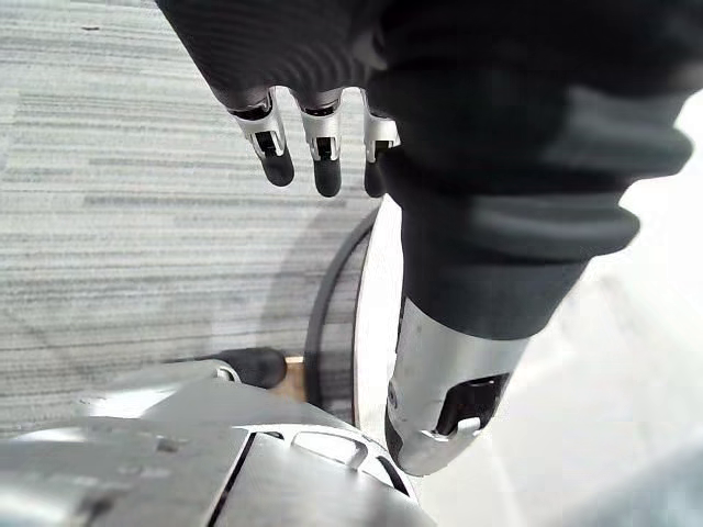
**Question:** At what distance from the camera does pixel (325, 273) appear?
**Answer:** 61.1 centimeters

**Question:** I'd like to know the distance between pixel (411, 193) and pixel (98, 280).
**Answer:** 63.7 centimeters

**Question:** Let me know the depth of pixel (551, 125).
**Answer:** 4.7 centimeters

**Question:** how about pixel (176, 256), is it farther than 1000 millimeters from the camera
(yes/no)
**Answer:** No

